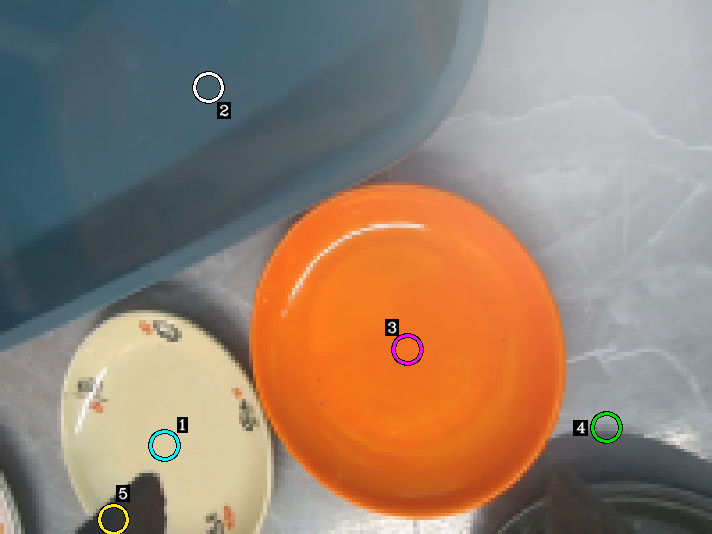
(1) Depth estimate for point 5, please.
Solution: 3.1 inches
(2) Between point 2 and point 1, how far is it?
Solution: 8.2 inches
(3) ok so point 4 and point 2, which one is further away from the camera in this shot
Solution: Point 2
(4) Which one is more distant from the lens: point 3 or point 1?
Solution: Point 1
